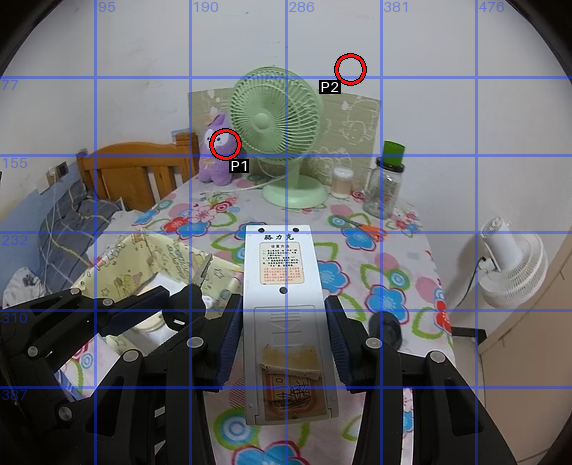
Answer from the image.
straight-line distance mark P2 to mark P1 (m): 0.41
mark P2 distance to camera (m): 0.42
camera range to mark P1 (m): 0.57
